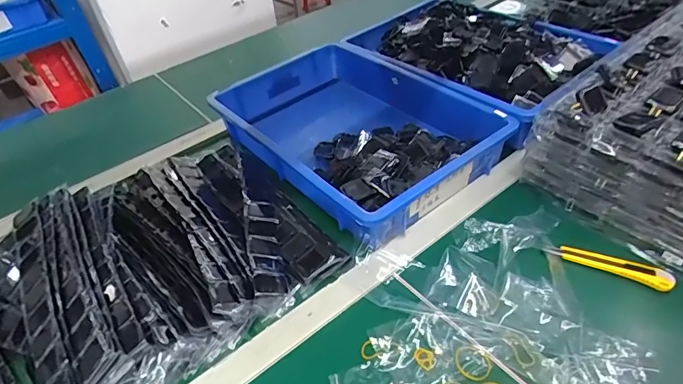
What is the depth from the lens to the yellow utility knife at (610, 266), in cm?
52.4
